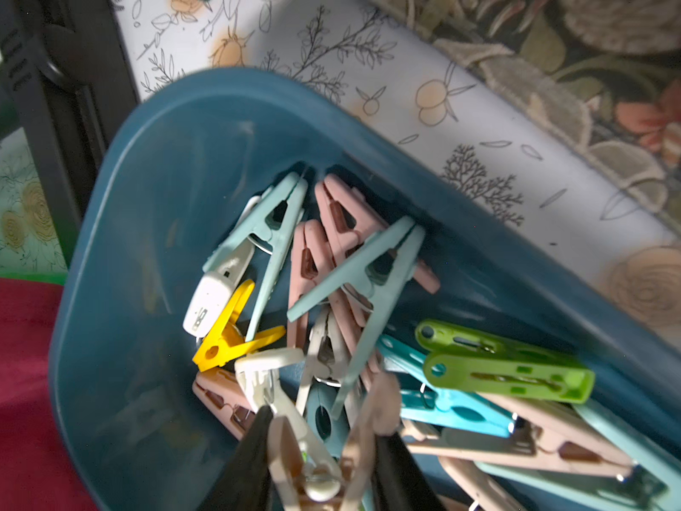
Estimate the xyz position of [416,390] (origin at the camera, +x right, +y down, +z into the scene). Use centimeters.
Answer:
(3.0, 5.0, 11.7)

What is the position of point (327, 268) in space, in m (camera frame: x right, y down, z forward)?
(-0.005, 0.005, 0.111)

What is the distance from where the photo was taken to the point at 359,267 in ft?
0.328

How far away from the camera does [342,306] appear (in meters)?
0.111

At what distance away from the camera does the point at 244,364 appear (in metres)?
0.121

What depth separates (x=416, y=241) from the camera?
0.098 m

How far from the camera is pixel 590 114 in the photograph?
9.6cm

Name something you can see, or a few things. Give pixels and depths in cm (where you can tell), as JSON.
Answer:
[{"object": "blue bin", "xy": [113, 248], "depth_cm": 8.9}, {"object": "peach clothespin", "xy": [366, 433]}]

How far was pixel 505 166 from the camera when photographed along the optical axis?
110mm

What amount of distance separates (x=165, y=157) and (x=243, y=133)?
2.4 cm

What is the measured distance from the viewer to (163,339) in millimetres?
139

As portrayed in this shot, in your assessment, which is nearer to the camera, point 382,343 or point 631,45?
point 631,45

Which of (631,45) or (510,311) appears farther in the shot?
(510,311)

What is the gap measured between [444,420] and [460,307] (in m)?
0.041

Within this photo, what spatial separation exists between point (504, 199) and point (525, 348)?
51 millimetres

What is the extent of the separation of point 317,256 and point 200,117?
59 mm

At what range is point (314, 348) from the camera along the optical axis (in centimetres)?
12.2

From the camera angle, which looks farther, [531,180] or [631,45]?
[531,180]
